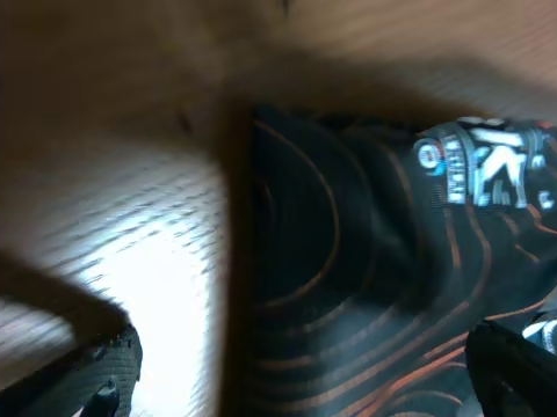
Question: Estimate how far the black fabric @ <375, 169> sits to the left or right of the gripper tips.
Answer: The off-center distance of the black fabric @ <375, 169> from the gripper centerline is 1.8 cm to the right.

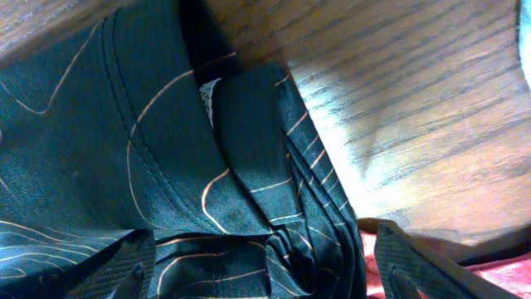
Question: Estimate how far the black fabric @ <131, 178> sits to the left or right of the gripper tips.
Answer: The off-center distance of the black fabric @ <131, 178> from the gripper centerline is 3.5 cm to the left.

